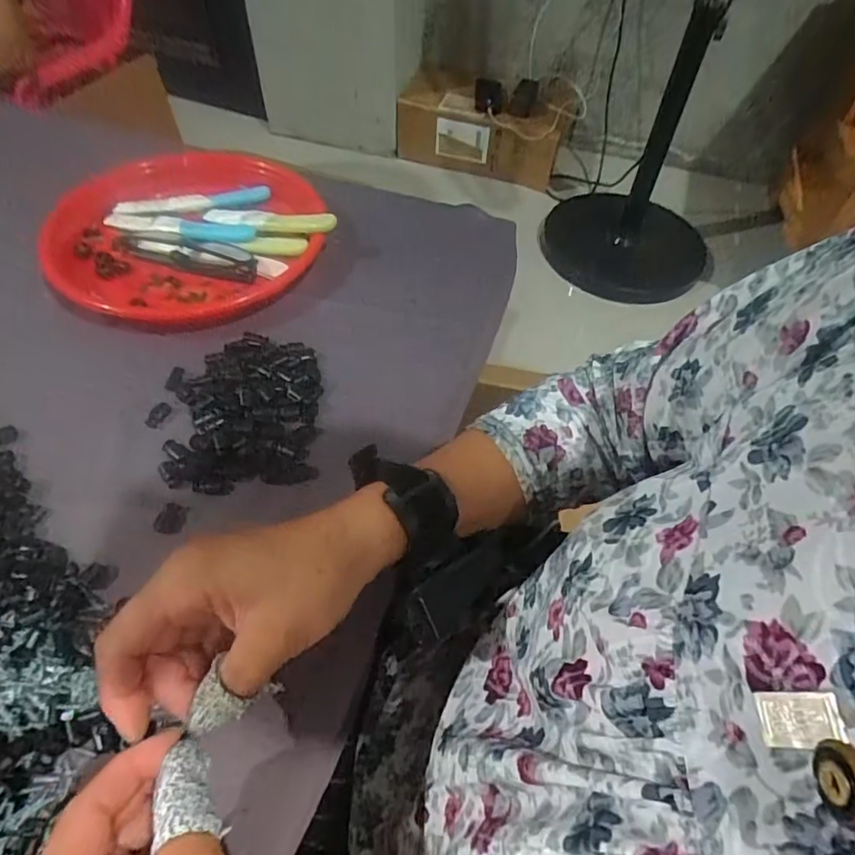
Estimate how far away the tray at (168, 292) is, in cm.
52.6
